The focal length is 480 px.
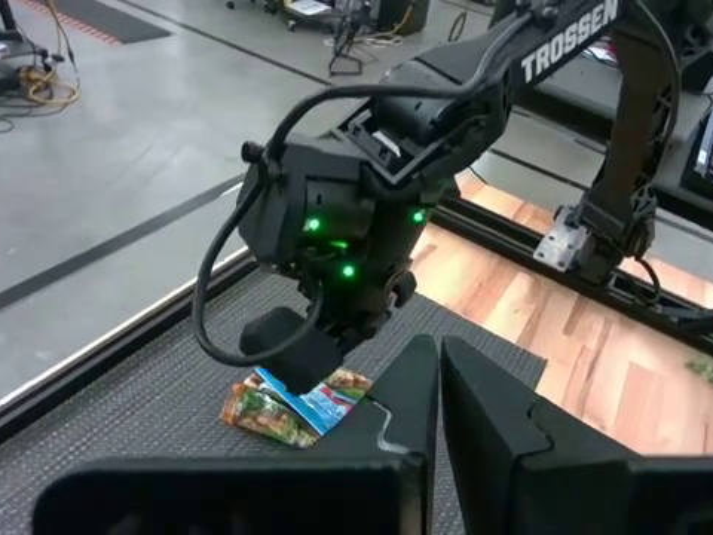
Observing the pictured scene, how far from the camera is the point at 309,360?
32.0cm

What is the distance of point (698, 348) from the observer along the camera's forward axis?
0.591 m

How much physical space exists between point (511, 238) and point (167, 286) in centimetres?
137.9

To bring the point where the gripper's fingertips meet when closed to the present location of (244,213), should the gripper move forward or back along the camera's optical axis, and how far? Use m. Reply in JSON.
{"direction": "forward", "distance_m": 0.190}

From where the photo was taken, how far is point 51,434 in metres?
0.427

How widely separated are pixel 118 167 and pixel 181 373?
83.49 inches

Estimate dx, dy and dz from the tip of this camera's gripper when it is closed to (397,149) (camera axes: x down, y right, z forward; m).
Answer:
(-0.094, 0.007, 0.194)

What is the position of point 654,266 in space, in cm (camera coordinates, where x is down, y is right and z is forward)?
(-0.1, 47.0, 71.9)

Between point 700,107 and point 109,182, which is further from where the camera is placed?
point 109,182

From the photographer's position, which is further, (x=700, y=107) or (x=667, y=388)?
(x=700, y=107)

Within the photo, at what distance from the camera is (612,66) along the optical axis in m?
1.045

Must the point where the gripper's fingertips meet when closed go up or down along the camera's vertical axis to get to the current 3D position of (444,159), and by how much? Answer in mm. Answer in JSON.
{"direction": "up", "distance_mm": 86}

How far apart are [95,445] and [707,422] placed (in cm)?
62.4

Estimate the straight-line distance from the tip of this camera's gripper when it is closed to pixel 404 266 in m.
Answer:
0.245

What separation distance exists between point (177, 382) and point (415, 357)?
1.442 feet

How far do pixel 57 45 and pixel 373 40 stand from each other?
2.254 metres

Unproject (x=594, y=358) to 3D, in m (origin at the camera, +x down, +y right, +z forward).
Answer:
(0.111, 0.291, 0.562)

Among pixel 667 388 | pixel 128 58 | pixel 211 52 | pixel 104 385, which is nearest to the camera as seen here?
pixel 104 385

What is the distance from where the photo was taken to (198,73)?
321.9cm

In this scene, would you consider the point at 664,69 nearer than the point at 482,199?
Yes

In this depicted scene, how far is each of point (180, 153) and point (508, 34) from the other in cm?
239.0

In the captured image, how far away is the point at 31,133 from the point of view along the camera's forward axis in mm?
2440

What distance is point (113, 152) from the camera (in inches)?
94.16

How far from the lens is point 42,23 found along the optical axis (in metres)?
3.405

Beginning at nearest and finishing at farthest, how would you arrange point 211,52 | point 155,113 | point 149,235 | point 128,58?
point 149,235 → point 155,113 → point 128,58 → point 211,52

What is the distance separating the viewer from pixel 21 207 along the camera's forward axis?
2010mm

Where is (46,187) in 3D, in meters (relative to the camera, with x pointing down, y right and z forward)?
(-0.336, -1.304, 2.130)
